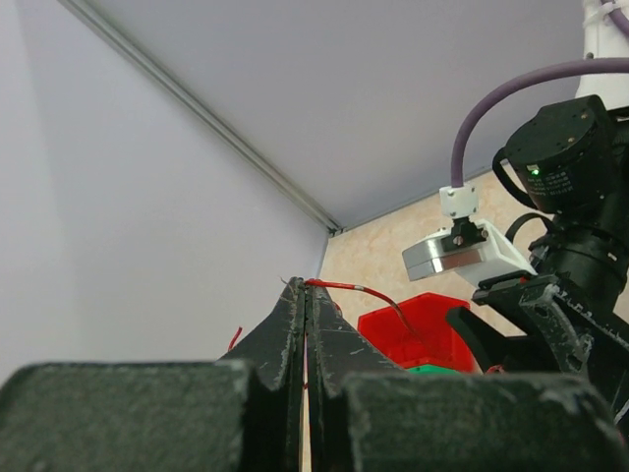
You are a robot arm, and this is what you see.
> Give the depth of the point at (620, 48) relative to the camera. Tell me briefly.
About 32.0 cm from the camera.
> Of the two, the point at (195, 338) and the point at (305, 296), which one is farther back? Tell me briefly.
That would be the point at (195, 338).
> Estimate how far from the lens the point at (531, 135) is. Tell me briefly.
Roughly 29.2 cm from the viewpoint.
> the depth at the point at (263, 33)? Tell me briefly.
81.6 cm.
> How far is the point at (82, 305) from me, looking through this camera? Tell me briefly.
Its depth is about 69.0 cm.
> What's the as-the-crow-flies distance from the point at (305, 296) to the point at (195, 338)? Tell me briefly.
roughly 74.1 cm
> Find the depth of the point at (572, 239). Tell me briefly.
The point at (572, 239) sits about 29.1 cm away.
